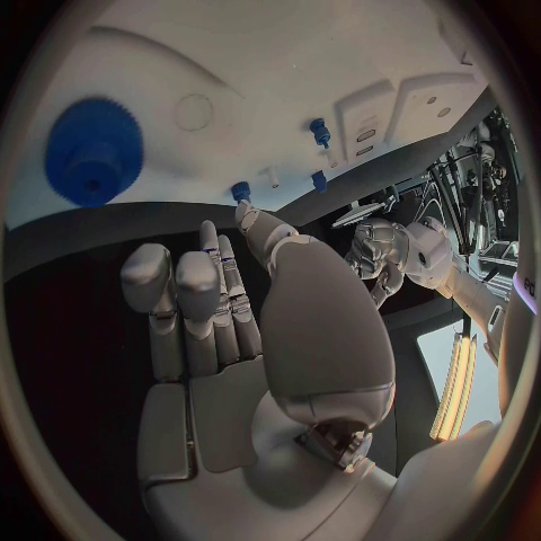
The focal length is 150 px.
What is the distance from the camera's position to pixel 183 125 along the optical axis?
67 mm

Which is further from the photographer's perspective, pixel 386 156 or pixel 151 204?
pixel 386 156

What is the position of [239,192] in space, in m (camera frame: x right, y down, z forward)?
(-0.030, -0.071, 0.161)

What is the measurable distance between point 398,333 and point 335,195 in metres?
2.641

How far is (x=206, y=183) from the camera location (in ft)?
0.445

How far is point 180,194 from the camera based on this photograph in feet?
0.431

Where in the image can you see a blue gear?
(94,152)

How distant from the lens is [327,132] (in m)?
0.102

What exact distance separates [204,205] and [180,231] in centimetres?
8.1

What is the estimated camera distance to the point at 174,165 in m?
0.093

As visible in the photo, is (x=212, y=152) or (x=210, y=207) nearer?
(x=212, y=152)

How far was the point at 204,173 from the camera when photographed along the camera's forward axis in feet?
0.393

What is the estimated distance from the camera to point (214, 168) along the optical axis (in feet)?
0.396

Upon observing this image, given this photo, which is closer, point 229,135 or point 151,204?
point 229,135

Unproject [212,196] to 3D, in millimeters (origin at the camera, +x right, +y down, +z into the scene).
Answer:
(-63, -70, 165)

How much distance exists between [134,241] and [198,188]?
127mm

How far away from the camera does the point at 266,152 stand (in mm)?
128

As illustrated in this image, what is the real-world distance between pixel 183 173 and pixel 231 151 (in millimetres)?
43
